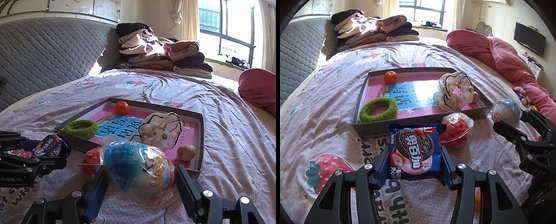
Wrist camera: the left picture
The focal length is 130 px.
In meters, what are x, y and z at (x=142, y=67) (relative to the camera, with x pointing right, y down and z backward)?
(0.043, -0.470, -1.351)

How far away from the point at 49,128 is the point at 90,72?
0.88 meters

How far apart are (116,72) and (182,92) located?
1.838ft

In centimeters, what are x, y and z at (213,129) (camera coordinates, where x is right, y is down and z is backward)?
(20.7, 4.2, -32.1)

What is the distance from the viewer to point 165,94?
56.6cm

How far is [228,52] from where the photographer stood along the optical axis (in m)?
2.57

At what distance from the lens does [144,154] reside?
97 mm

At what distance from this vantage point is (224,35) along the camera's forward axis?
2.43 m

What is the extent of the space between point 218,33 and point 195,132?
3550mm

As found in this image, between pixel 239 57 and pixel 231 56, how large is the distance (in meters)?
0.30

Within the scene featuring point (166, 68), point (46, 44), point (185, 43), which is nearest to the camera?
point (46, 44)

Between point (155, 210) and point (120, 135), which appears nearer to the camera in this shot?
point (155, 210)

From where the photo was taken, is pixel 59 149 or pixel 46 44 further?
pixel 46 44

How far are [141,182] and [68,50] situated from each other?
107.3 cm

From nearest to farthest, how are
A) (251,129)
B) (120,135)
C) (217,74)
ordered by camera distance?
(120,135), (251,129), (217,74)

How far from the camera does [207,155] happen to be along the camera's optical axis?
0.23 metres

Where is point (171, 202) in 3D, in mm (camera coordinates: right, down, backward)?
(44, 118, -142)

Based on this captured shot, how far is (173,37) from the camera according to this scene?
2.39 meters

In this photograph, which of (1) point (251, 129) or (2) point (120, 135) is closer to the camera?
(2) point (120, 135)

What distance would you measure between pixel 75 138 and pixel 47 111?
0.29m

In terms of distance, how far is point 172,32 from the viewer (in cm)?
235.9

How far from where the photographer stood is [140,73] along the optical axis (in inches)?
38.07

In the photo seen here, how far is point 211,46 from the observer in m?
2.70
